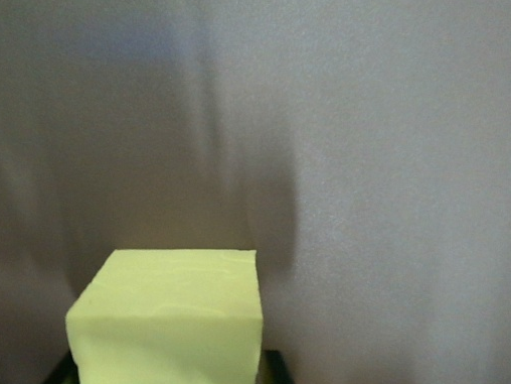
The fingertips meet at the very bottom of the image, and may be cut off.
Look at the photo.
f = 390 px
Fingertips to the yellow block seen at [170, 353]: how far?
47 mm

